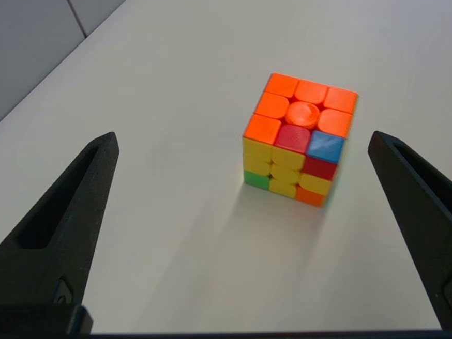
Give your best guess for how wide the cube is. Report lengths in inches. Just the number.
2.2

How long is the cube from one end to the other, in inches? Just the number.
3.0

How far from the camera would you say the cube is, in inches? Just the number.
7.4

